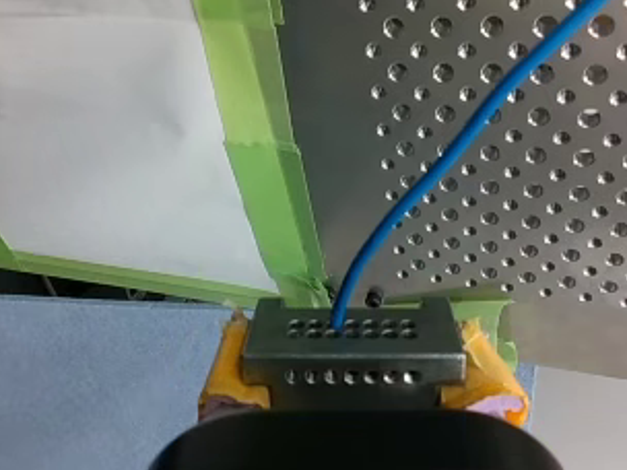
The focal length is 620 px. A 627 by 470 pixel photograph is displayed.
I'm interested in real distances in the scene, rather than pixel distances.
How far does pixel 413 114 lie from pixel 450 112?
0.056 ft

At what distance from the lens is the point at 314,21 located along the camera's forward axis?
0.901 ft

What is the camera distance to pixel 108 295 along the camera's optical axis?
20.38 inches

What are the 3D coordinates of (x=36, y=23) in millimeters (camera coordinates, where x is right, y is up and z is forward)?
(-146, 111, 339)

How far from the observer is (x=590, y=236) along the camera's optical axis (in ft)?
0.981

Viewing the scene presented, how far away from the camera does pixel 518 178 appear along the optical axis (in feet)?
0.954

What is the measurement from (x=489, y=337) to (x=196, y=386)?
25.6cm

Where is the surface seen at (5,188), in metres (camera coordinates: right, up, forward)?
(-0.221, 0.033, 0.460)

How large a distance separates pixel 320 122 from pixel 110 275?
25.8cm

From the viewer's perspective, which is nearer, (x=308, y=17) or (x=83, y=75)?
(x=308, y=17)

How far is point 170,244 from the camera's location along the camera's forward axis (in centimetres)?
43.3

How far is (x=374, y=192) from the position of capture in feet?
1.086

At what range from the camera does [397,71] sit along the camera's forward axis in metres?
0.279

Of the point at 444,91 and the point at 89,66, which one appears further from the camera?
the point at 89,66

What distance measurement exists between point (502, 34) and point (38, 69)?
0.844ft

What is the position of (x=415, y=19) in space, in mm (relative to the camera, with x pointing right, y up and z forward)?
(42, 88, 257)

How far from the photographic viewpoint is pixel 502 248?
32.4cm

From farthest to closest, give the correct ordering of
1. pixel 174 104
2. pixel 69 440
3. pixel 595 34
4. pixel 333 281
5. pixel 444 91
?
pixel 69 440 > pixel 333 281 > pixel 174 104 > pixel 444 91 > pixel 595 34

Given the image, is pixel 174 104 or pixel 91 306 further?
pixel 91 306

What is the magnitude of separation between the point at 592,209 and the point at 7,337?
463mm

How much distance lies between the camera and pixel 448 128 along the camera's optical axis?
28.6cm

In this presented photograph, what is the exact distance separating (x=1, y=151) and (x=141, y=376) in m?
0.204

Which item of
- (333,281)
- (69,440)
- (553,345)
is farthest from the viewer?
(69,440)
